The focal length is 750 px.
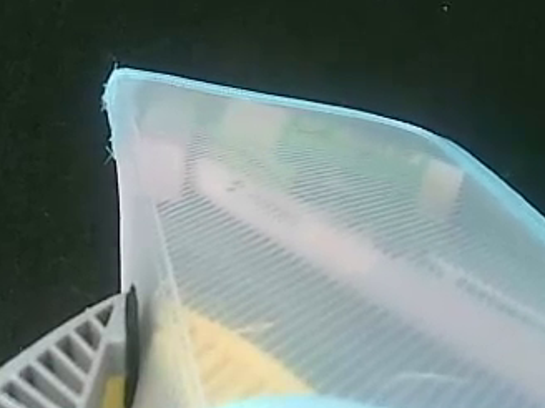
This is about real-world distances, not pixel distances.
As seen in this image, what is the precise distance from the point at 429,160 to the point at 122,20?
15.9cm

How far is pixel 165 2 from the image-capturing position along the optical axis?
360 millimetres

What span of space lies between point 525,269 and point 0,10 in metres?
0.261

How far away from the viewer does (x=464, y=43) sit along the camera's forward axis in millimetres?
359

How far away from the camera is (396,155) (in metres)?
0.305

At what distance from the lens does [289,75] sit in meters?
0.350

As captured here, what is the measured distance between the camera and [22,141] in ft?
1.111

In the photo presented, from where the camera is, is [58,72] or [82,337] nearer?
[82,337]

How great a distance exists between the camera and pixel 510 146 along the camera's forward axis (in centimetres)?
34.7

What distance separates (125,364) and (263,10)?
264mm

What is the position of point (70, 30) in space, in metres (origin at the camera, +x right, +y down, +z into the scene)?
(-0.096, -0.083, 0.355)

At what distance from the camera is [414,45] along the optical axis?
35.7 cm

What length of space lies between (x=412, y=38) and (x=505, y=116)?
0.055 metres

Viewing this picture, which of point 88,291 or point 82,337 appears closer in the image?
point 82,337

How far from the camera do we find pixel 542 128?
35.1cm

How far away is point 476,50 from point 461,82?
18mm

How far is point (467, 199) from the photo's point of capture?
28.9cm

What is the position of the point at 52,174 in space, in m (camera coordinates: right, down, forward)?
(-0.099, -0.013, 0.335)

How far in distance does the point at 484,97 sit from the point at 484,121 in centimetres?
1.2

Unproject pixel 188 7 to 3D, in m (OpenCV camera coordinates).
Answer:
(-0.040, -0.094, 0.360)
